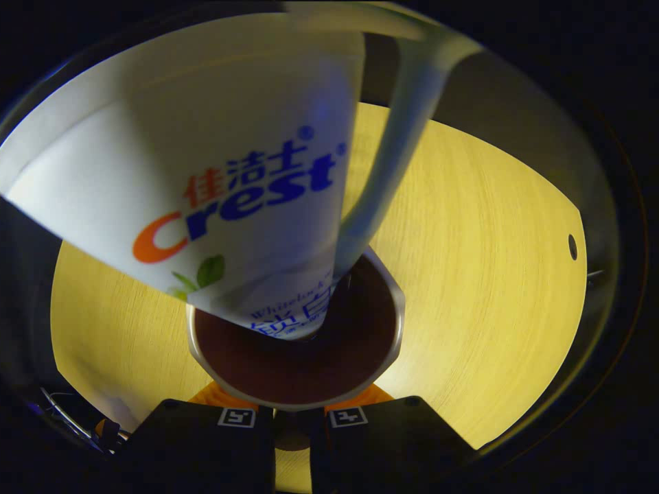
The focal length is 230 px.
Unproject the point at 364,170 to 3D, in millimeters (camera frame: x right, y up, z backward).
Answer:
(43, 98, -238)

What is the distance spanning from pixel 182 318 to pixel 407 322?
0.234m

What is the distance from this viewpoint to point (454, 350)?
18.5cm

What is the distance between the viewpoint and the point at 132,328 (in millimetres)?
176

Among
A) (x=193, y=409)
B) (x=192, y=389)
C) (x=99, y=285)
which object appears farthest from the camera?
(x=99, y=285)

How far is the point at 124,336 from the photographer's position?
0.172 metres

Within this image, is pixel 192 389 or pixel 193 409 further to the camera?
pixel 192 389

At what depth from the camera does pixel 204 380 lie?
0.550 feet

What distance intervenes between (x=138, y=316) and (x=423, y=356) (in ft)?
1.090

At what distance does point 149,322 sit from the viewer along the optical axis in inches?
7.15

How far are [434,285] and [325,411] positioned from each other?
17.9 cm

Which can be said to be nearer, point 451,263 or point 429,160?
point 451,263

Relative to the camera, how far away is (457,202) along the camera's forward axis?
0.758 feet

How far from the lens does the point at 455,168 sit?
0.805ft

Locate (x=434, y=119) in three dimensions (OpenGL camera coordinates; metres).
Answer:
(0.181, 0.227, -0.266)

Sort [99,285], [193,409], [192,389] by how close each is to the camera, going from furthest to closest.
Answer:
[99,285] > [192,389] > [193,409]

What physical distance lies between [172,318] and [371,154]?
31.7 centimetres

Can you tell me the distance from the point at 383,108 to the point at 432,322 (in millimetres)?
333

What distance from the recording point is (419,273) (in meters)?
0.207

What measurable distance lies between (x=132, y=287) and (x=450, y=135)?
51.6cm

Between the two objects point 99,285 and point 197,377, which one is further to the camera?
point 99,285

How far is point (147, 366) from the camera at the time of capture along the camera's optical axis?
0.539 ft

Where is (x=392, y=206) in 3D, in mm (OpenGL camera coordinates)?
(69, 49, -227)
